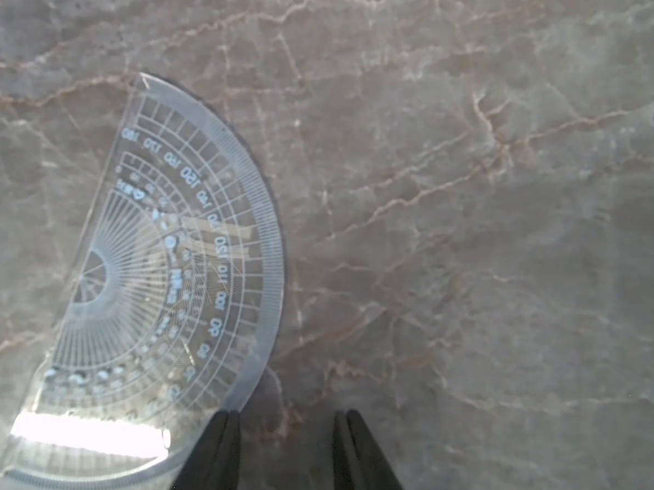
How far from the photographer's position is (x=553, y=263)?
111 millimetres

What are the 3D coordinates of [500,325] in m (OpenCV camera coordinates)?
(0.046, 0.020, 0.109)

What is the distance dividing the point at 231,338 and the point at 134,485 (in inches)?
1.73

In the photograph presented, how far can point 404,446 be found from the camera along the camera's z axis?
0.11m

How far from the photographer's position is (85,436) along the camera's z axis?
9.3 cm

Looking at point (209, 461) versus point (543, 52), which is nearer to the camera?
point (209, 461)

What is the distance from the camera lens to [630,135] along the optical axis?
0.376ft

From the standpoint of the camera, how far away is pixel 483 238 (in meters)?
0.11

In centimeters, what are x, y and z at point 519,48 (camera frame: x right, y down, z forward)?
(5.3, -5.2, 11.0)

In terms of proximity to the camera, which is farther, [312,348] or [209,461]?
[312,348]

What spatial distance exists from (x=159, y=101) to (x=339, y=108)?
0.05 metres

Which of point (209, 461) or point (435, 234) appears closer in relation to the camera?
point (209, 461)

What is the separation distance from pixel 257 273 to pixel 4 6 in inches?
3.92

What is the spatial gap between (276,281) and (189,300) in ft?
0.08

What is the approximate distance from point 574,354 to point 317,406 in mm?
71

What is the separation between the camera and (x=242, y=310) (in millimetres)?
99

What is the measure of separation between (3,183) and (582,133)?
0.16m

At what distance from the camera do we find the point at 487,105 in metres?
0.11

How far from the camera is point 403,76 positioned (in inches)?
4.15

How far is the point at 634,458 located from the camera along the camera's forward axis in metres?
0.11

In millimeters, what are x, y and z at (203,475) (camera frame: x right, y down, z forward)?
(-24, 41, 71)
